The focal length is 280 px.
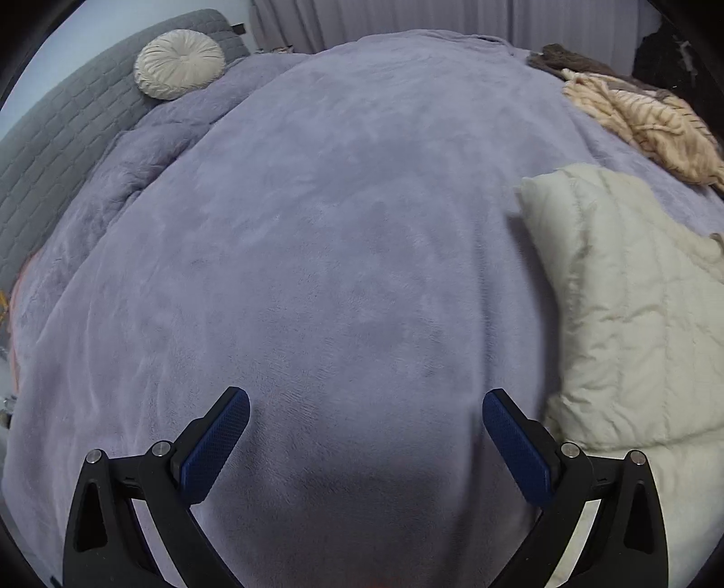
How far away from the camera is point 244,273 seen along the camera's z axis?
0.568ft

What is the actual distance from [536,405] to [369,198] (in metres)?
0.17

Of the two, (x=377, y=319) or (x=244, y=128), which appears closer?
(x=377, y=319)

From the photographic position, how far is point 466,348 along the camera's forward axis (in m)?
0.14

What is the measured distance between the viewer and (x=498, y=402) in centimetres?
9.6

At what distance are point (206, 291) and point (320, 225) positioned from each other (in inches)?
3.64

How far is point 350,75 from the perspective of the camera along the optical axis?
36.3 cm

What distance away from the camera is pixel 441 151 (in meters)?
0.21

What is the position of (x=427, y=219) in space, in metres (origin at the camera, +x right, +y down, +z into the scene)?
(0.042, -0.059, 0.175)

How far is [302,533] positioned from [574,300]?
175 millimetres

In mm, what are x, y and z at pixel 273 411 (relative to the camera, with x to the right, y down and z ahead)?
(-46, 52, 127)

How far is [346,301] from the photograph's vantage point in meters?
0.15

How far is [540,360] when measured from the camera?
0.418 ft

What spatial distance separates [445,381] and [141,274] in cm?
27.4

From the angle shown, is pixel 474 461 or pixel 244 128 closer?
pixel 474 461

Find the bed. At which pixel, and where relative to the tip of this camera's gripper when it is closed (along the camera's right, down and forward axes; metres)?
(317,226), offset (-0.032, -0.090, 0.053)

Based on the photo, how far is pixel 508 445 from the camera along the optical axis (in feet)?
0.27
